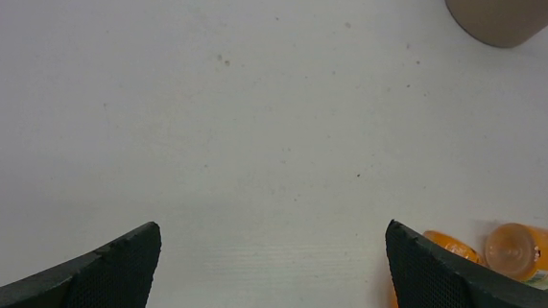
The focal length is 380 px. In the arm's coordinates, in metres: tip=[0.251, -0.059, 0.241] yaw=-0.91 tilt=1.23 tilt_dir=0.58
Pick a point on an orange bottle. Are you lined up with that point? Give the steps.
Orange bottle: at (537, 256)
Going straight down, the gripper lands at: (224, 297)
Offset right in the picture: about 0.306 m
Offset up in the picture: about 0.037 m
Picture right, in the arm's axes = (cos(yaw), sin(yaw)) = (cos(-0.91), sin(-0.91)) = (0.614, -0.790)
Picture up, in the arm's axes = (-sin(yaw), cos(yaw)) = (0.790, 0.614)
Move = offset right * picture right + offset up * picture up = 0.306 * (0.614, -0.790) + 0.037 * (0.790, 0.614) = (0.217, -0.219) m
Goal = tip + move = (0.251, -0.059) + (0.217, -0.219) = (0.468, -0.278) m
Distance to move = sqrt(0.217^2 + (-0.219)^2) = 0.308 m
Lined up (within 0.02 m)? 0.308 >= 0.02, so no
